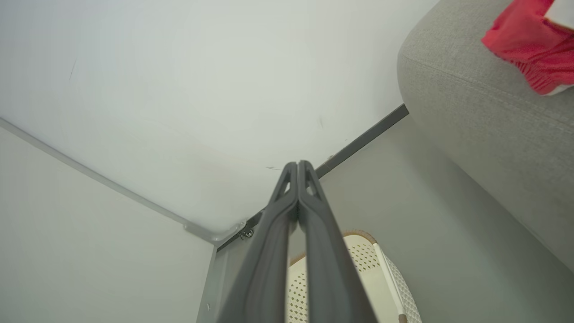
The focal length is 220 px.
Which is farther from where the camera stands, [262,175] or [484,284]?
[262,175]

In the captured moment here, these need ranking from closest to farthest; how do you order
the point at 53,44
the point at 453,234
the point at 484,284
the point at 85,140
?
1. the point at 484,284
2. the point at 453,234
3. the point at 53,44
4. the point at 85,140

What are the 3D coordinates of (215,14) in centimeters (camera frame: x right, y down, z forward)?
(-19.7, -44.7, 59.1)

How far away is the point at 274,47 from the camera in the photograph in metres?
0.65

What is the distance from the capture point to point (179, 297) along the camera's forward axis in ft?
2.82

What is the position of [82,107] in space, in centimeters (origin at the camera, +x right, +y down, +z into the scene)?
(-70.7, -24.5, 73.8)

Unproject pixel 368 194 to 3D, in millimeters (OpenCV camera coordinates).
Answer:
(271, 51, 741)

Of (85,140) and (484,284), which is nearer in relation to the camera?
(484,284)

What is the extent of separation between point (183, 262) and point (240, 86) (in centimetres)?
77.1

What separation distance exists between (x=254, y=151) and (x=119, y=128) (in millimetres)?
498

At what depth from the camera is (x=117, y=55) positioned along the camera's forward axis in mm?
640

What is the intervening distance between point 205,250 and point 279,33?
0.97 metres

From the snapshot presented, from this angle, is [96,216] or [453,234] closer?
[453,234]

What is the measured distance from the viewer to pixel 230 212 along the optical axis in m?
1.09

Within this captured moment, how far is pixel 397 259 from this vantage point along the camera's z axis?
55.7 centimetres

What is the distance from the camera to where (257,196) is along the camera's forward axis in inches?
40.80

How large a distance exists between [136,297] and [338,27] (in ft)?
3.58

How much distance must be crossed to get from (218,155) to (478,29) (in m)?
0.81

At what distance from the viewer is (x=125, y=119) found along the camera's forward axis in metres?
0.77

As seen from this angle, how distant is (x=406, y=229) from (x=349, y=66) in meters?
0.52

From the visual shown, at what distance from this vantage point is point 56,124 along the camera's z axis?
2.519ft

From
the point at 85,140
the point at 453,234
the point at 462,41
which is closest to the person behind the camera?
the point at 462,41

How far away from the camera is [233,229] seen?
1119 millimetres
